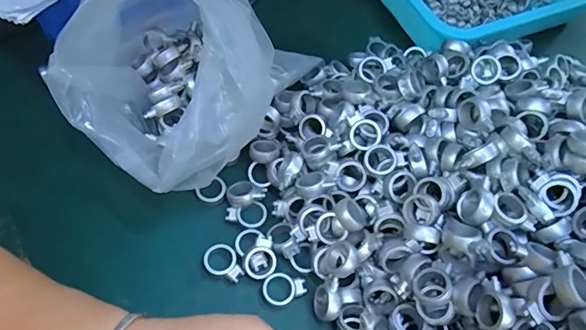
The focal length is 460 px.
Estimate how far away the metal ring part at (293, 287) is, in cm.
35.7
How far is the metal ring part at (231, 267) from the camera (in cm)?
36.4
